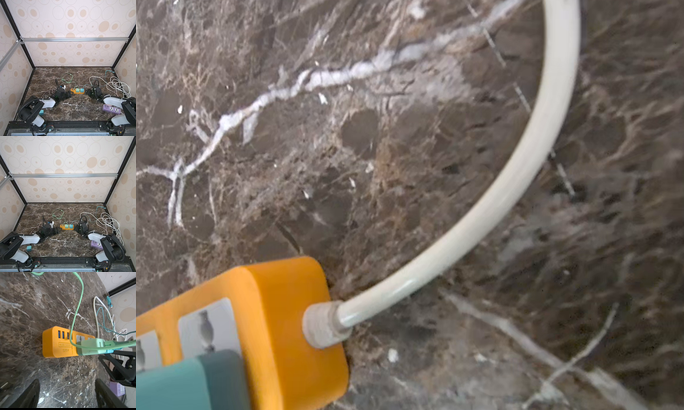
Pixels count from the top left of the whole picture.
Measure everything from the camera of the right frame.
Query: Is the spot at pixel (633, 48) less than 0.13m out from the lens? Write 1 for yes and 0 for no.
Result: 1
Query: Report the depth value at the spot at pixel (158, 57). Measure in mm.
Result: Maybe 198mm.
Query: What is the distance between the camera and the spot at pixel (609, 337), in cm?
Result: Approximately 9.9cm.
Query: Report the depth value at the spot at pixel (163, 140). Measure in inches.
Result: It's roughly 7.7in from the lens.
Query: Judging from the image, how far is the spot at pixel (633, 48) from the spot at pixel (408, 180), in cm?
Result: 6.4cm
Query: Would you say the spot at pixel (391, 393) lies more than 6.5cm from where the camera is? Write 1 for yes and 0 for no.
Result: 1
